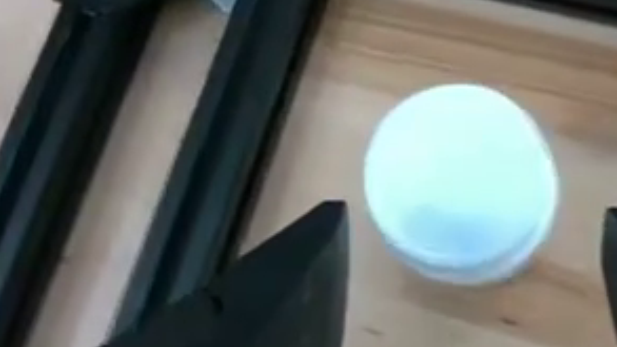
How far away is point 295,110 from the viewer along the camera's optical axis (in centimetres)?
21.7

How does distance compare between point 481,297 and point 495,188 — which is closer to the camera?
point 495,188

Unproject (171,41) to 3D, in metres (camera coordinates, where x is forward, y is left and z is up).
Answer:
(0.232, 0.044, 0.044)

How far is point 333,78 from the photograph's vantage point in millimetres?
215

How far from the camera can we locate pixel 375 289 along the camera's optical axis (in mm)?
200

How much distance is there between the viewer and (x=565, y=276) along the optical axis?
185mm

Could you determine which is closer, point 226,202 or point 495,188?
point 495,188

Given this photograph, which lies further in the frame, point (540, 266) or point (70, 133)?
point (70, 133)

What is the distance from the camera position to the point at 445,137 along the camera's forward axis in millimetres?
132

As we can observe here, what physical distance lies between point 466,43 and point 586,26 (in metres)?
0.04

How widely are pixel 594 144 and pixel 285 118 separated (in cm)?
9.4

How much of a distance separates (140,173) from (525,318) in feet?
0.41

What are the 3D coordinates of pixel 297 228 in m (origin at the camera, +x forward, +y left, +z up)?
(0.097, 0.001, -0.007)

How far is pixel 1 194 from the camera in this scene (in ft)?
0.71

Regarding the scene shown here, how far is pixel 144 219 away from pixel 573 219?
130 mm

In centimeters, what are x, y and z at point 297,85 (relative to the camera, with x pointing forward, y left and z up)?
(21.7, 0.3, 2.8)

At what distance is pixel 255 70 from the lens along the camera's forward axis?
0.674 ft

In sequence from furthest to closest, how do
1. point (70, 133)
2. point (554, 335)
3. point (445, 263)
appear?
point (70, 133) > point (554, 335) > point (445, 263)

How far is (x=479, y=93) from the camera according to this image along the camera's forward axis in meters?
0.13

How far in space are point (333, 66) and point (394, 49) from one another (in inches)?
0.79

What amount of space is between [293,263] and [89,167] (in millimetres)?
155

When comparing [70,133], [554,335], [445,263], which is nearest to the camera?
[445,263]

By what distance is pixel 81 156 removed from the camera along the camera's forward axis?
0.22 metres
